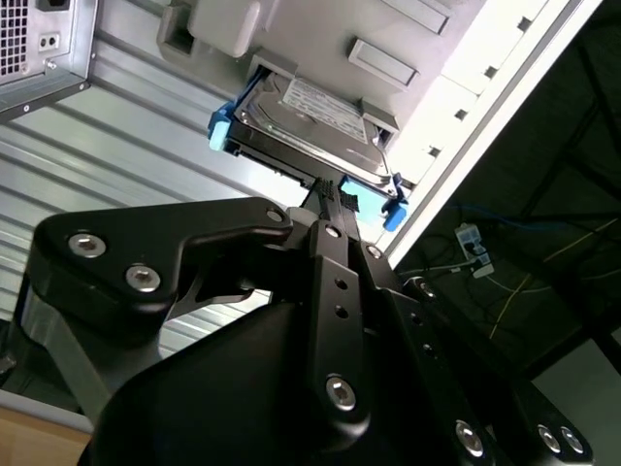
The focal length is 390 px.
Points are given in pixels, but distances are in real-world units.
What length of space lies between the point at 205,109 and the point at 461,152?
242 millimetres

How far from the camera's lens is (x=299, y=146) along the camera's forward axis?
0.204 metres

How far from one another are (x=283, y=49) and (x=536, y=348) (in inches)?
69.51

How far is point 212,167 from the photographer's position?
0.380 meters

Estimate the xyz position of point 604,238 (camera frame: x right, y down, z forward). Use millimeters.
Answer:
(1020, 25, 1313)

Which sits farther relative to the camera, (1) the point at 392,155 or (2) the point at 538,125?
(2) the point at 538,125

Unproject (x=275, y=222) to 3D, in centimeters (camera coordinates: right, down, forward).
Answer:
(-1.0, -0.2, 10.9)

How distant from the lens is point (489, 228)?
1.310 metres

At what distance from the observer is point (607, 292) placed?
1434 mm

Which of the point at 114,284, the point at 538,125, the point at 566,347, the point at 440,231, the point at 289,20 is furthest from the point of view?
the point at 566,347

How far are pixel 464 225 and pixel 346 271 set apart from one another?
1320mm

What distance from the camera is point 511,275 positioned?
1.415 m

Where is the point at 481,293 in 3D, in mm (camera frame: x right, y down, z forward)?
(664, 241, 1470)

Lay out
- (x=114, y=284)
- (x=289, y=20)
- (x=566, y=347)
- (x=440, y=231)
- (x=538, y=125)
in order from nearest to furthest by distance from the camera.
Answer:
(x=114, y=284), (x=289, y=20), (x=538, y=125), (x=440, y=231), (x=566, y=347)

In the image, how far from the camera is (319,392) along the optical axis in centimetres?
6.2

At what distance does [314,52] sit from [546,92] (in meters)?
1.047

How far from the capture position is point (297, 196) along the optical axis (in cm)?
39.4

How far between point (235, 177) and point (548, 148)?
113.0 centimetres

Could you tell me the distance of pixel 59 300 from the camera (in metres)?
0.068

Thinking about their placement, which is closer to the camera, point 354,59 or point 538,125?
point 354,59

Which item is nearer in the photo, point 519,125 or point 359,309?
point 359,309

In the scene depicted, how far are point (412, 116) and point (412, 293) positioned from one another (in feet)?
0.856

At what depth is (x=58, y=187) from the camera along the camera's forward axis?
0.401 m
